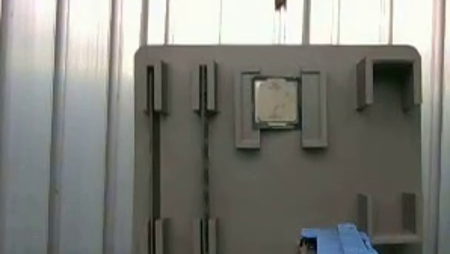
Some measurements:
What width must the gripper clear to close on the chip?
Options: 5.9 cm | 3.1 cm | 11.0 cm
3.1 cm
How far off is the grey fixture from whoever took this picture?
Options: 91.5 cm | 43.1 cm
43.1 cm
